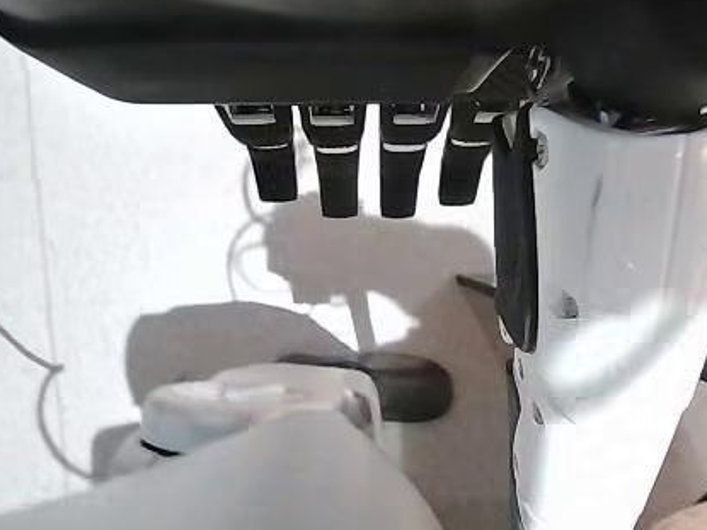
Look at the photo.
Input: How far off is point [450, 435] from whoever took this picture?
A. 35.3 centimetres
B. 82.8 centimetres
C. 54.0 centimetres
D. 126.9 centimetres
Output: C
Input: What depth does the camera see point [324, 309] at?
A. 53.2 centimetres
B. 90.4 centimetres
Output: A
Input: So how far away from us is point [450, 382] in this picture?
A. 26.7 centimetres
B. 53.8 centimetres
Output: B
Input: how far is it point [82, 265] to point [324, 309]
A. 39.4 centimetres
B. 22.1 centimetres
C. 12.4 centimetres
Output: B
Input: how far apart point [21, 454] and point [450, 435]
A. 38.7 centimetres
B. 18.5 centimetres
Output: A
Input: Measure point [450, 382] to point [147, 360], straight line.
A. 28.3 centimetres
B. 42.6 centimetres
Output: A
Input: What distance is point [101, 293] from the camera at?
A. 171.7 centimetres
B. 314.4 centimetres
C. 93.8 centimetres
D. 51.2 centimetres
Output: D
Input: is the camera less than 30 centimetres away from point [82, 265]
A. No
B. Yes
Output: A
